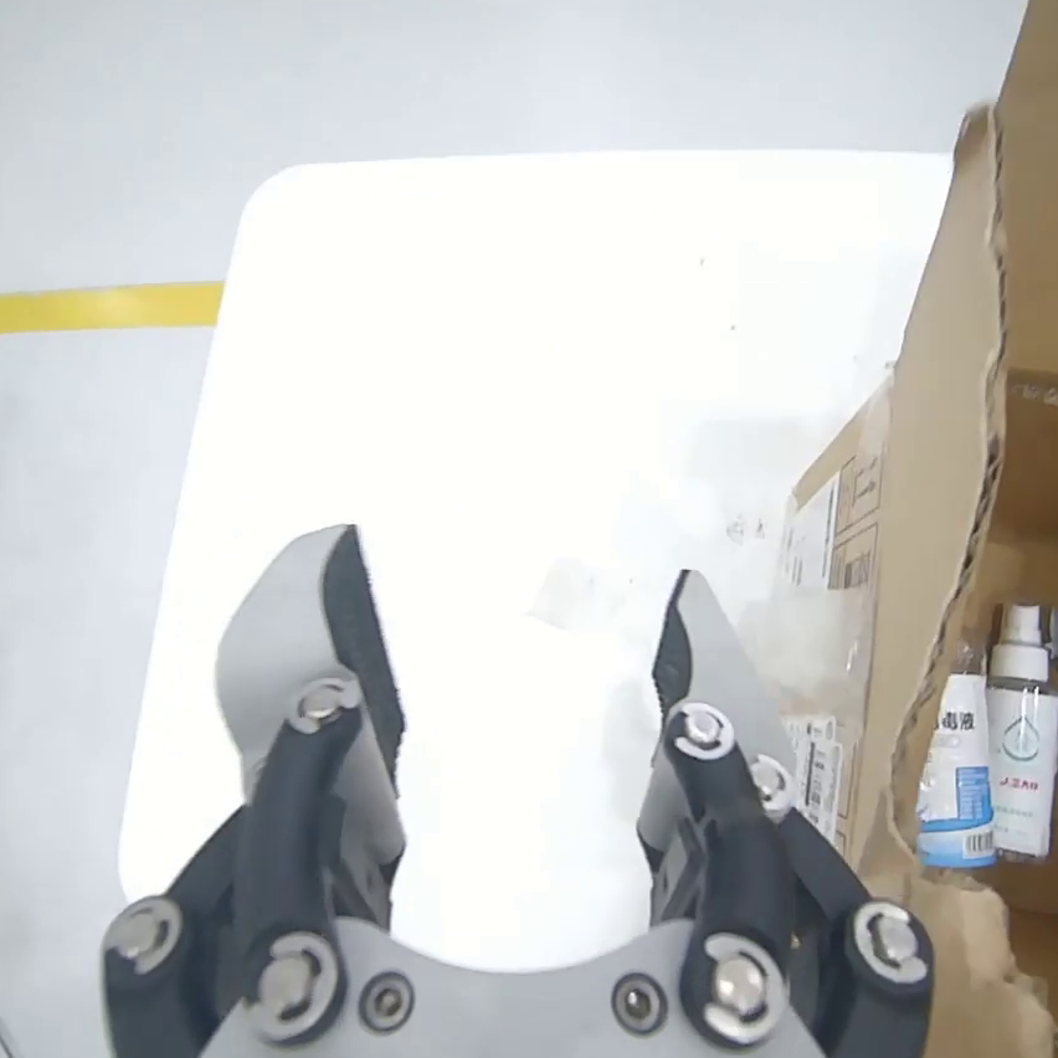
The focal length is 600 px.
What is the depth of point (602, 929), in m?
0.354
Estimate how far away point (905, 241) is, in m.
0.382
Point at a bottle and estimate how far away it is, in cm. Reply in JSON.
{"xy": [1022, 703], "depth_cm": 29.9}
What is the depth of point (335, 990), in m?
0.058
